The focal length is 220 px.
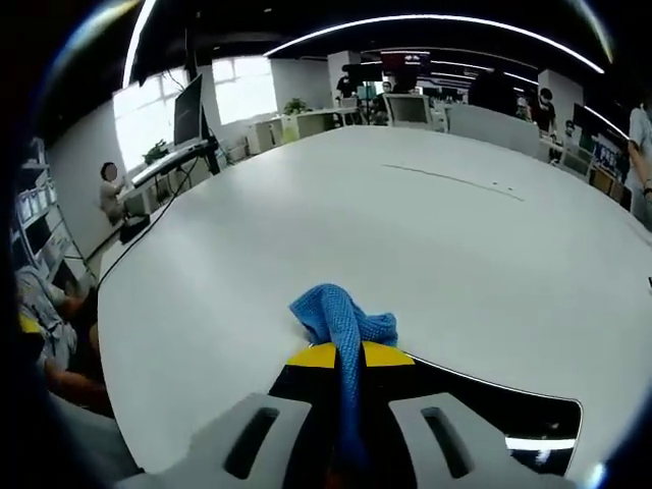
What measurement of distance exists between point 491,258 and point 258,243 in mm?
256

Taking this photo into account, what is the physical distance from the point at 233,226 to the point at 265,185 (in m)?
0.14

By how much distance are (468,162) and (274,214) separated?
1.506ft

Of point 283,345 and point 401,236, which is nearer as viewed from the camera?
point 283,345

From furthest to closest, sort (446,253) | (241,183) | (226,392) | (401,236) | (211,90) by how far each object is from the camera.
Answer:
(211,90), (241,183), (401,236), (446,253), (226,392)

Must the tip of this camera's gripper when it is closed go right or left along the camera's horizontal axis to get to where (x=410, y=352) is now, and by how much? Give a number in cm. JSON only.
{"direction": "right", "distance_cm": 3.5}

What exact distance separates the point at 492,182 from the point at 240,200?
48.0 centimetres

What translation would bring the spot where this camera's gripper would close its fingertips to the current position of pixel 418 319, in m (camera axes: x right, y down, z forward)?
(0.046, -0.001, 0.014)

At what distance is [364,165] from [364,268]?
0.30 meters

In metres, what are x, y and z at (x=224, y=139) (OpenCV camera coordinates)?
(-2.553, -2.355, 3.817)

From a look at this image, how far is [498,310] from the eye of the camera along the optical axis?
133 millimetres

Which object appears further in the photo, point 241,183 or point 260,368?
point 241,183

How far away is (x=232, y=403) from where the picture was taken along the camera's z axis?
0.10 metres

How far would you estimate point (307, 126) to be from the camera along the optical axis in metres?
3.54

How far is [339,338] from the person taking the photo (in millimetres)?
99

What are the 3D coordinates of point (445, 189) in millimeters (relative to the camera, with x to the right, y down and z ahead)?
(171, -89, 308)

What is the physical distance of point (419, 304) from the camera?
0.15m

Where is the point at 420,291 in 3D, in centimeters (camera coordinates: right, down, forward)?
(6.5, 3.8, 16.1)

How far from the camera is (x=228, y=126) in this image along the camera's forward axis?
3779mm

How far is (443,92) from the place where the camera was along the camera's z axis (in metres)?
3.93

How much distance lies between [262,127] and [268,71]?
1.84m

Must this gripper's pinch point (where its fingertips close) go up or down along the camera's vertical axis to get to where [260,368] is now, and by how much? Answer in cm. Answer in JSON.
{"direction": "down", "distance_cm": 2.8}

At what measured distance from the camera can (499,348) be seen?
108mm

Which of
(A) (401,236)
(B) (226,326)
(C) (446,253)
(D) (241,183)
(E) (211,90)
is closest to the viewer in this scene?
(B) (226,326)

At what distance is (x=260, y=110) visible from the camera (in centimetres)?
417.6

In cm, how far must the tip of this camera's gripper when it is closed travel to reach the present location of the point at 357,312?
2.0

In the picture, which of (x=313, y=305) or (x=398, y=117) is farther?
(x=398, y=117)
